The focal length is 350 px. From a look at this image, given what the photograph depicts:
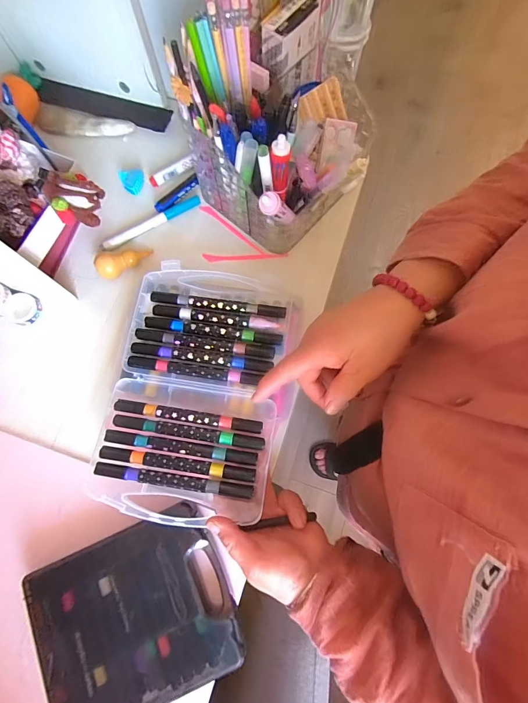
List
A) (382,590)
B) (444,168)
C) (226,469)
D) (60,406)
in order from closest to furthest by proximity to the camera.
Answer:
(382,590) → (226,469) → (60,406) → (444,168)

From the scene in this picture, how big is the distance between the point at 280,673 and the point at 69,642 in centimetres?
24.3

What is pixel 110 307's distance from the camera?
43.3cm

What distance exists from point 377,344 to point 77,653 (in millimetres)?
369

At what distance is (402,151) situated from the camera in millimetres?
1454

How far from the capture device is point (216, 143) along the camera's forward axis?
13.16 inches

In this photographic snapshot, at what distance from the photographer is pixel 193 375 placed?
0.354m

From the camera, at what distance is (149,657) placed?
0.303 meters

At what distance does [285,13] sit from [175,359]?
354 mm

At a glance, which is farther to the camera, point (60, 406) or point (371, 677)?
point (60, 406)

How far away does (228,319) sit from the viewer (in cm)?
36.5

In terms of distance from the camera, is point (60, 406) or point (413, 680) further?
point (60, 406)

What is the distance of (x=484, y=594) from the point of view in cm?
15.2

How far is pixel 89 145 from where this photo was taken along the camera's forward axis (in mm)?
488

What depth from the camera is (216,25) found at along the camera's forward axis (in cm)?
29.8

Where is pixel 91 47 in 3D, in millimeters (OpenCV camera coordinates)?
(-216, -381, 437)

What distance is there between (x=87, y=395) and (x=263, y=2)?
438mm

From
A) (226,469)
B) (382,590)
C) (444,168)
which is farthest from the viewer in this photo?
(444,168)

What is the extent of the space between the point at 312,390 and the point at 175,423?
5.33 inches

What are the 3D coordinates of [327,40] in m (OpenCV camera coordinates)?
(0.067, -0.329, 0.368)

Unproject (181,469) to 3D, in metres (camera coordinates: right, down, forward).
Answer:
(-0.076, 0.109, 0.322)

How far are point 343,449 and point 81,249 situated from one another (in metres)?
0.399

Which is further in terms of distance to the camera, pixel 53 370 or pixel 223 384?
pixel 53 370
